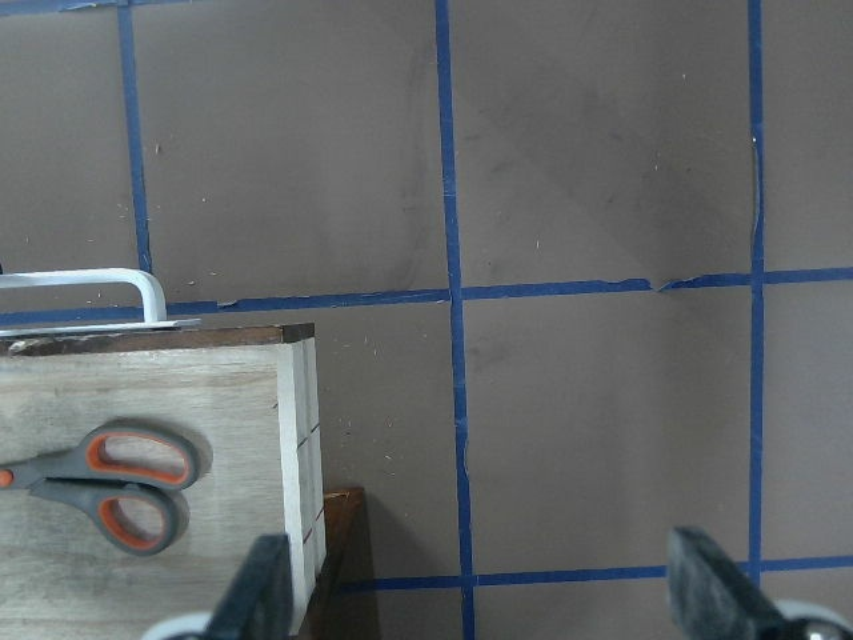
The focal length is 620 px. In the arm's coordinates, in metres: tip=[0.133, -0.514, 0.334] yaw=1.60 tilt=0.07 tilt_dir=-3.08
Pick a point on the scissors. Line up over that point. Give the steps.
Scissors: pixel (113, 490)
Spot straight below the gripper: (449, 379)
Gap right in the image ≈ -0.202 m
Gap up in the image ≈ -0.045 m
Image right, in the arm's axes = (cos(yaw), sin(yaw)) = (cos(1.60), sin(1.60)) = (-0.029, 1.000)
Image up, in the arm's axes = (-sin(yaw), cos(yaw)) = (-1.000, -0.029)
Move = gap right × image right + gap up × image up = -0.202 × (-0.029, 1.000) + (-0.045) × (-1.000, -0.029) = (0.051, -0.201) m
Goal = tip + move = (0.133, -0.514) + (0.051, -0.201) = (0.184, -0.715) m
Distance to move = √(0.051² + (-0.201)²) = 0.207 m
Lined up before the move (within 0.02 m)? 0.207 ≥ 0.02, so no
